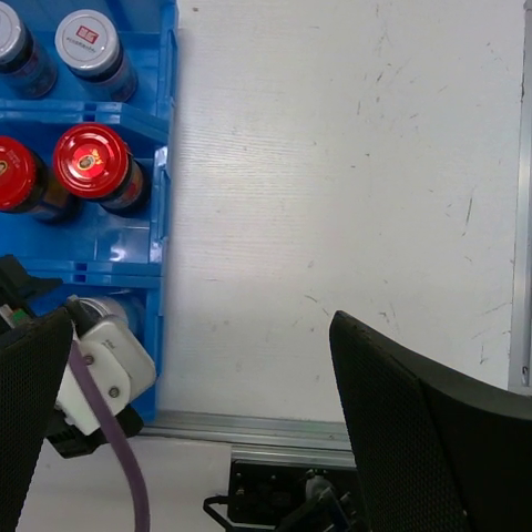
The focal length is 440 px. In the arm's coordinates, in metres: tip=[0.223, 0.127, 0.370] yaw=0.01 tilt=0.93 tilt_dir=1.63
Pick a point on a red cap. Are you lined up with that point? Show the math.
Red cap: pixel (90, 160)
Going straight down, the gripper lands at: (231, 299)
Error right in the picture ≈ -0.122 m
Error up in the picture ≈ 0.123 m
Picture right, in the arm's axes = (cos(yaw), sin(yaw)) = (cos(0.01), sin(0.01)) = (1.000, 0.010)
Picture up, in the arm's axes = (-sin(yaw), cos(yaw)) = (-0.010, 1.000)
Move = error right * picture right + error up * picture up = -0.122 * (1.000, 0.010) + 0.123 * (-0.010, 1.000) = (-0.123, 0.122) m
Target = tip + move = (0.223, 0.127) + (-0.123, 0.122) = (0.100, 0.249) m
Length of the move = sqrt((-0.123)^2 + 0.122^2) = 0.173 m
Lined up (within 0.02 m)? 0.173 >= 0.02, so no
